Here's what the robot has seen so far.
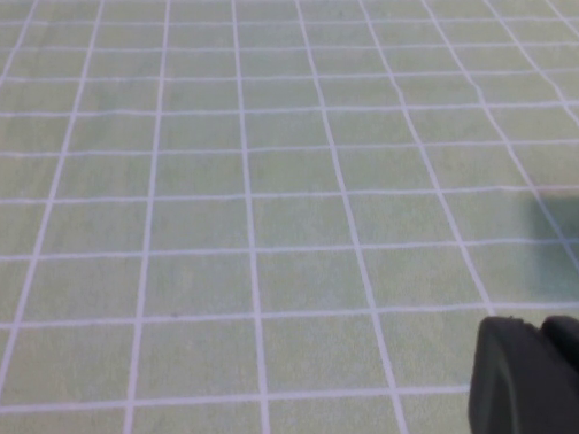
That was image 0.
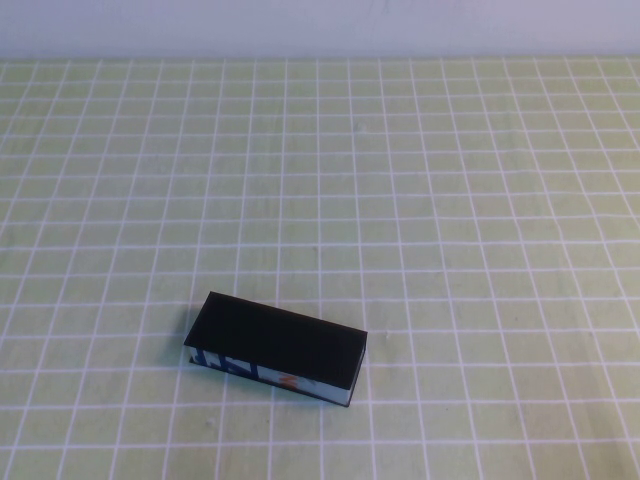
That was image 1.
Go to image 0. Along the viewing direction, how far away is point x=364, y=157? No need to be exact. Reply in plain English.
0.38 m.

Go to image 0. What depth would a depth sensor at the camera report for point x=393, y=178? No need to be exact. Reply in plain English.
Roughly 0.37 m from the viewpoint.

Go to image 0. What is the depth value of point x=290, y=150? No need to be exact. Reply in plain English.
The depth is 0.39 m.

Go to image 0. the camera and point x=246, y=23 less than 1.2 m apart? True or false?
true

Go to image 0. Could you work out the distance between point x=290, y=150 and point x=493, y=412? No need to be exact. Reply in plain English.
About 0.31 m, straight-line.

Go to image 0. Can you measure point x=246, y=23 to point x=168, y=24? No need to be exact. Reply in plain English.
~0.06 m

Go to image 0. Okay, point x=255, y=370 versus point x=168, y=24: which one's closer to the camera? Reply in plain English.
Point x=255, y=370 is closer to the camera.

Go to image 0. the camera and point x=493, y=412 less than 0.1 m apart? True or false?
true

